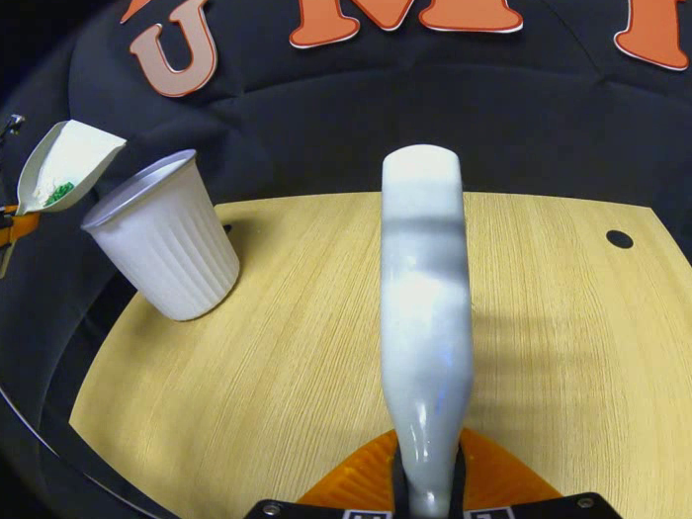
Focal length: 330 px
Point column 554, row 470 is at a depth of 16.4 cm.
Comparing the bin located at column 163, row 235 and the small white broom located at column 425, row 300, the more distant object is the bin.
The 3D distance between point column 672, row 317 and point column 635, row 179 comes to 31.6 cm.
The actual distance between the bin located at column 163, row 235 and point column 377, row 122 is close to 38.6 cm.
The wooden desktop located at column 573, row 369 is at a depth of 23.4 cm.
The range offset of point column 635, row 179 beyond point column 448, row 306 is 26.3 cm.
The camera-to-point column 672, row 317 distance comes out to 22.5 cm.
